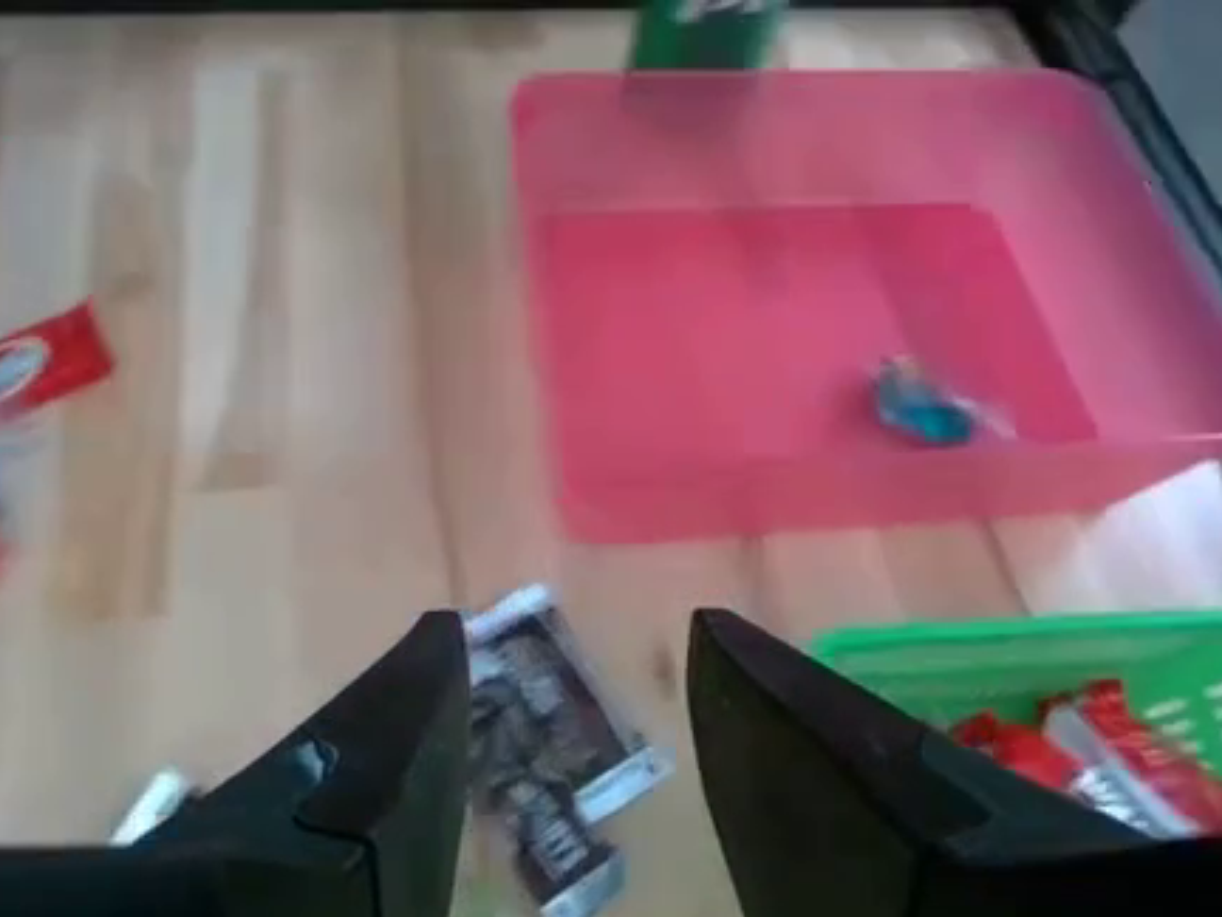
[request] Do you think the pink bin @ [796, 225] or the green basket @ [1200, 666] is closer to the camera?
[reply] the green basket
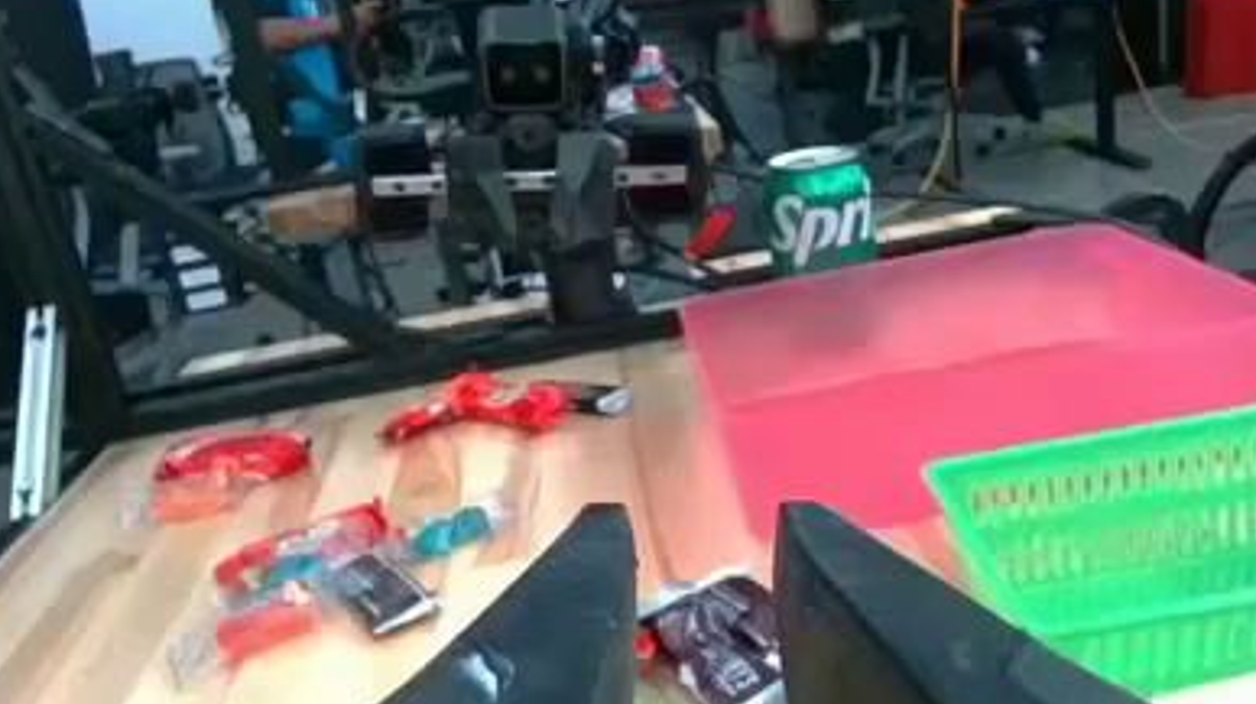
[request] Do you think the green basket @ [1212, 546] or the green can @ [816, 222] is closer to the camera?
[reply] the green basket
